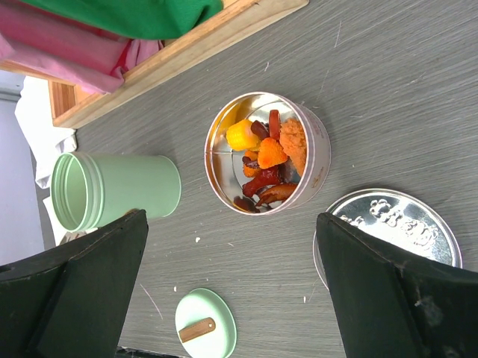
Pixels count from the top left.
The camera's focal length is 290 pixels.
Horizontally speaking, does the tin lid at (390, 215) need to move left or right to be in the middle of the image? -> left
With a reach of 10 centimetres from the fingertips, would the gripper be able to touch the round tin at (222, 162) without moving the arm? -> no
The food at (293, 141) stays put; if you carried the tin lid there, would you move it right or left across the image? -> left
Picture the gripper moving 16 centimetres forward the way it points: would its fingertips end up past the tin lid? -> yes
